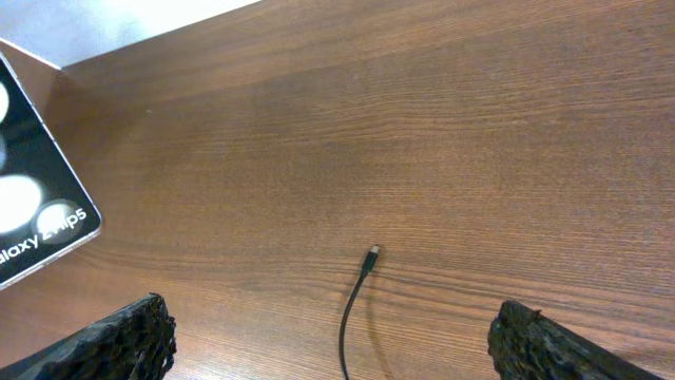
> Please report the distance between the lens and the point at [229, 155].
45.7 cm
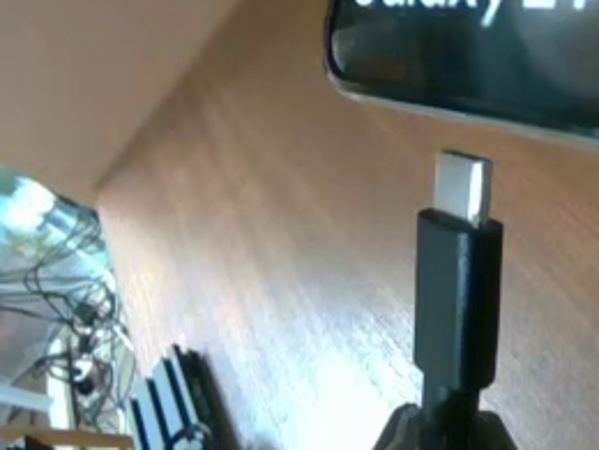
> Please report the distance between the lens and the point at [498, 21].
7.5 cm
